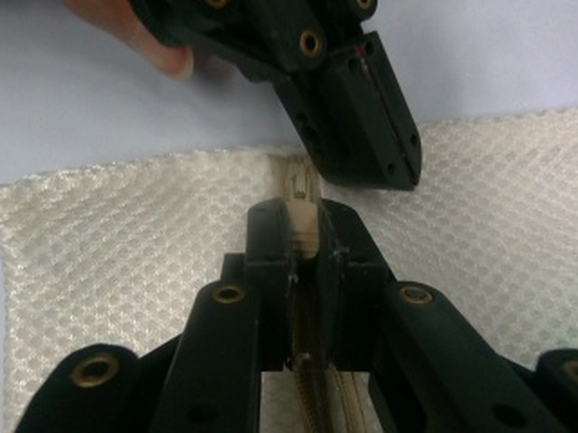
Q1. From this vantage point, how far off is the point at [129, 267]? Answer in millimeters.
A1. 111 millimeters, roughly.

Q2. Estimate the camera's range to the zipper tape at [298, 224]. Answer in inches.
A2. Looks like 3.7 inches.

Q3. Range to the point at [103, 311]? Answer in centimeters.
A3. I'd estimate 10.7 centimeters.

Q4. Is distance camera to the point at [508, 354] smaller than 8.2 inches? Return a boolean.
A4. True

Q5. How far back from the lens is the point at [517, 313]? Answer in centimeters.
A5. It's 11.4 centimeters away.

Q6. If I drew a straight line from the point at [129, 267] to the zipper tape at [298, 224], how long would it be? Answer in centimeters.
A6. Roughly 5.3 centimeters in a straight line.

